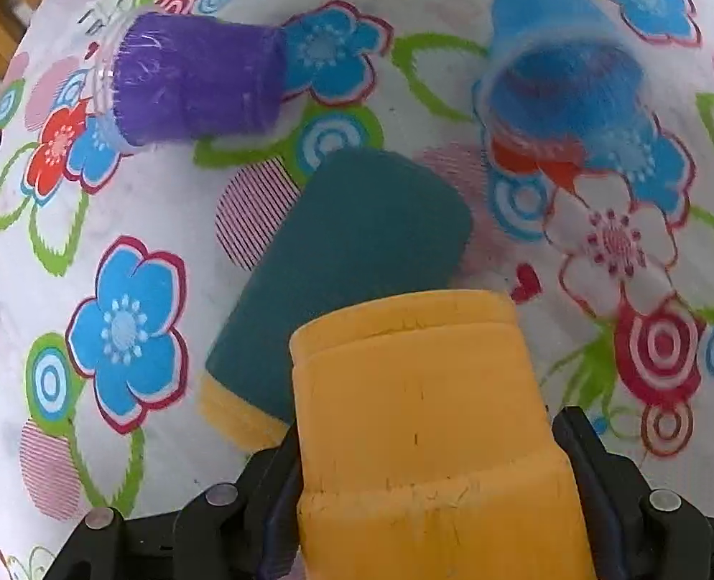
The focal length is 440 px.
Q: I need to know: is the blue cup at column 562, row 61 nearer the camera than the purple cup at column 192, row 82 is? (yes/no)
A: no
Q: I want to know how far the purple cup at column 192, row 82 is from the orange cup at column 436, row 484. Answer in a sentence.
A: The estimated distance from the orange cup at column 436, row 484 to the purple cup at column 192, row 82 is 17.7 centimetres.
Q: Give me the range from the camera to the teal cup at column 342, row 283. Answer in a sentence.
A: From the lens, the teal cup at column 342, row 283 is about 13.8 centimetres away.
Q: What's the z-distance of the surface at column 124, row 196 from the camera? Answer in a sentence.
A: The surface at column 124, row 196 sits 22.2 centimetres from the camera.
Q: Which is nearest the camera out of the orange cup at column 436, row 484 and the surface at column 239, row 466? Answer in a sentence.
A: When the orange cup at column 436, row 484 and the surface at column 239, row 466 are compared by distance to the camera, the closer is the orange cup at column 436, row 484.
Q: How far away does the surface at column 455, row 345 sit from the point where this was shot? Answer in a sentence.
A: The camera is separated from the surface at column 455, row 345 by 7.9 centimetres.
